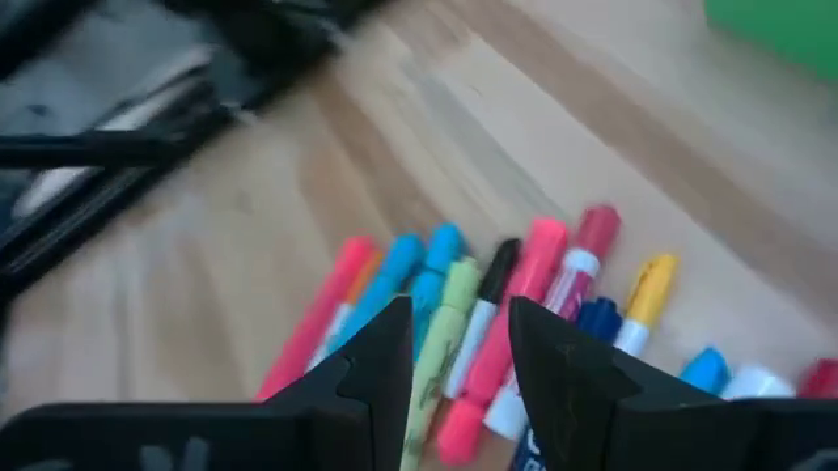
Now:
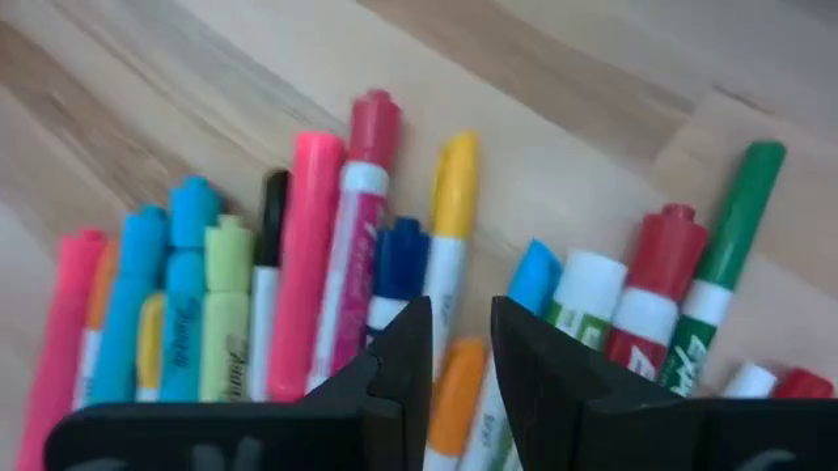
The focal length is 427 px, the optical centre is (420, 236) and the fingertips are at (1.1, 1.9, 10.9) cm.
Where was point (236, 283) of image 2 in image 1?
[461, 305]
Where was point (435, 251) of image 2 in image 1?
[624, 330]
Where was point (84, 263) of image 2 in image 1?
[357, 259]
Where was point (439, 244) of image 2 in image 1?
[628, 325]
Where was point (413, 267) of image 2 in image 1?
[604, 336]
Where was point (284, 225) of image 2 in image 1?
[510, 277]
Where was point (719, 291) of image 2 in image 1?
out of view
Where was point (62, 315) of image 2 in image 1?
[330, 290]
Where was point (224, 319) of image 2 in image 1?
[448, 327]
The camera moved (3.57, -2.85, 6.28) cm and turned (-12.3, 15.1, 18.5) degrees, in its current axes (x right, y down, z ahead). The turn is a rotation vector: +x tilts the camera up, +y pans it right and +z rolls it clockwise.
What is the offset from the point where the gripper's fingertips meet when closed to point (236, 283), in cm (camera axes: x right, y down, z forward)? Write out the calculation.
Same point in image 1: (461, 305)
Lens distortion: small
Without the rotation = (461, 305) rotated by (12.3, -15.1, -18.5) degrees = (354, 216)
Parallax in x = 354 − 236 = 118 px
Pixels from centre = 354 − 420 = -66 px
Depth = (focal length × move right − pixels from centre × move ahead) / parallax = (427 × 3.57 − (-66) × 6.28) / 118 = (1524.39 − (-414.48)) / 118 = 1938.87 / 118 = 16.4 cm
Right of the camera = (x − centre x) × depth / focal length = (236 − 420) × 16.4 / 427 = -7.1 cm
Down from the camera = (y − centre y) × depth / focal length = (283 − 236) × 16.4 / 427 = 1.8 cm
Offset = (right, down, depth) − fingertips = (-7.1, 1.8, 16.4) − (1.1, 1.9, 10.9) = (-8.2, -0.1, 5.5) cm
Would the fingertips close on that exact spot? no
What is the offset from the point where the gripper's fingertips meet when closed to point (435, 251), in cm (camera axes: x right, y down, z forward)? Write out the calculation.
Same point in image 1: (624, 330)
Lens distortion: small
Without the rotation = (624, 330) rotated by (12.3, -15.1, -18.5) degrees = (502, 188)
Parallax in x = 502 − 435 = 67 px
Pixels from centre = 502 − 420 = 82 px
Depth = (focal length × move right − pixels from centre × move ahead) / parallax = (427 × 3.57 − 82 × 6.28) / 67 = (1524.39 − 514.96) / 67 = 1009.43 / 67 = 15.1 cm
Right of the camera = (x − centre x) × depth / focal length = (435 − 420) × 15.1 / 427 = 0.5 cm
Down from the camera = (y − centre y) × depth / focal length = (251 − 236) × 15.1 / 427 = 0.5 cm
Offset = (right, down, depth) − fingertips = (0.5, 0.5, 15.1) − (1.1, 1.9, 10.9) = (-0.6, -1.4, 4.2) cm
Would the fingertips close on that exact spot? no
